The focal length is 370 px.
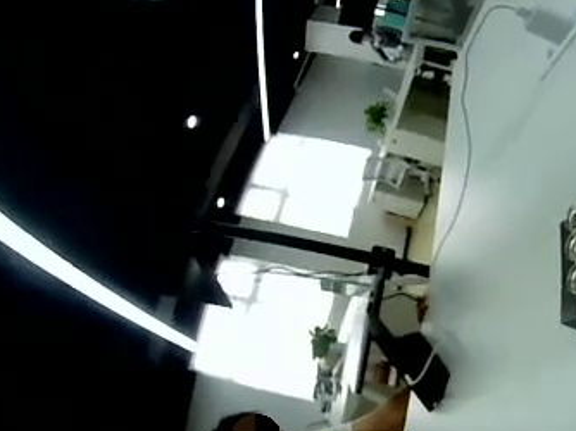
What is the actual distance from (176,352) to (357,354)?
12.510 ft

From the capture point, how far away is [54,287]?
2372 millimetres

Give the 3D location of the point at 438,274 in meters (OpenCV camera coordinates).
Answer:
(0.290, 0.109, 0.655)

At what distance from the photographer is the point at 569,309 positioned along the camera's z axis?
0.172 metres

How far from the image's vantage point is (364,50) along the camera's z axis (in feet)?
15.750

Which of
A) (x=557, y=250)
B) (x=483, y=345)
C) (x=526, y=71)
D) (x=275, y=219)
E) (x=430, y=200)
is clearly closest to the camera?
(x=557, y=250)

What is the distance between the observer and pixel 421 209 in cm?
455.2

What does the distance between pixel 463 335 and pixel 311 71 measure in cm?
564.6

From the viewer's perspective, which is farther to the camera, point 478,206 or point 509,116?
point 478,206

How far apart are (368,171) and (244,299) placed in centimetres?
220.9

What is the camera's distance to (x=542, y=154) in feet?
1.133

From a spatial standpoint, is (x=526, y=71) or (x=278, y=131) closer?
(x=526, y=71)

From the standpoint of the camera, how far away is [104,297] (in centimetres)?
204.8

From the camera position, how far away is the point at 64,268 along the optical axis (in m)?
1.608

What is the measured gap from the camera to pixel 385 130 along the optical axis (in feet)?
13.632

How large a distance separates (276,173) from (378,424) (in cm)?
442.9

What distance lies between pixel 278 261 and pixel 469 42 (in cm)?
382.3

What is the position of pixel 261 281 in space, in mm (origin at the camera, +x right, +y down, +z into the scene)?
(-336, 807, 4469)

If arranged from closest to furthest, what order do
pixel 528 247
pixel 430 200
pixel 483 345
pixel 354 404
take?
pixel 528 247
pixel 483 345
pixel 354 404
pixel 430 200

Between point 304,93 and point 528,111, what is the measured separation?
17.272ft

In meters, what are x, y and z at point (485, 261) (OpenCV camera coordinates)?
(0.267, 0.054, 0.444)

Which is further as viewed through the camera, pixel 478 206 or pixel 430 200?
pixel 430 200

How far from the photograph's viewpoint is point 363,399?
193.3 cm
